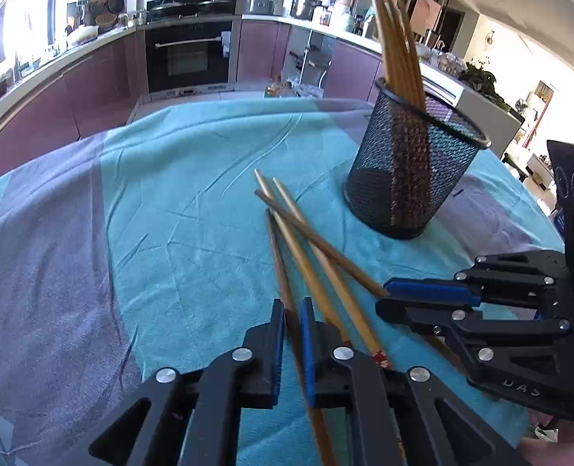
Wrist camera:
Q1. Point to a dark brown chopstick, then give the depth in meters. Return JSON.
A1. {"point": [278, 257], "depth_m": 0.147}

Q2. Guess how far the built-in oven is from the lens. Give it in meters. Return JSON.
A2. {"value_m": 1.614}

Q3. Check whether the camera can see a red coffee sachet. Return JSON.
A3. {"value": false}

